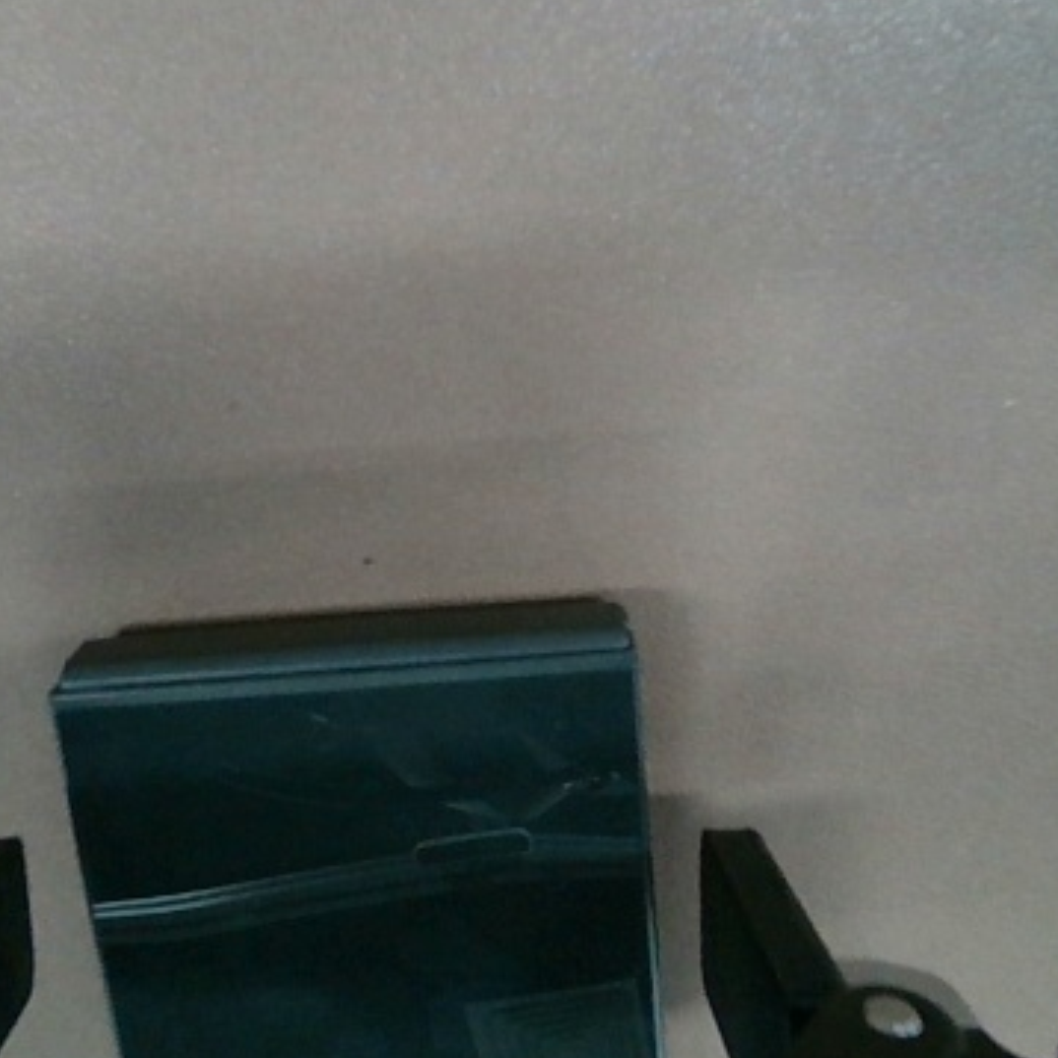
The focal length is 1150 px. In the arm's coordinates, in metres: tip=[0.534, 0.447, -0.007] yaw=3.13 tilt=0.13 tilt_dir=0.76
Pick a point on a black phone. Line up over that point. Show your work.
Black phone: at (356, 879)
Where the gripper would land: (366, 855)
Error right in the image ≈ 0.003 m
Error up in the image ≈ 0.012 m, after correcting for the viewing angle (in raw pixels, the point is below the landing spot)
Image right, in the arm's axes = (cos(yaw), sin(yaw)) = (cos(3.13), sin(3.13)) = (-1.000, 0.012)
Image up, in the arm's axes = (-sin(yaw), cos(yaw)) = (-0.012, -1.000)
Move = error right × image right + error up × image up = 0.003 × (-1.000, 0.012) + 0.012 × (-0.012, -1.000) = (-0.003, -0.012) m
Goal = tip + move = (0.534, 0.447) + (-0.003, -0.012) = (0.531, 0.435) m
Distance to move = √((-0.003)² + (-0.012)²) = 0.012 m
Already lined up (within 0.02 m)? 0.012 < 0.02, so yes
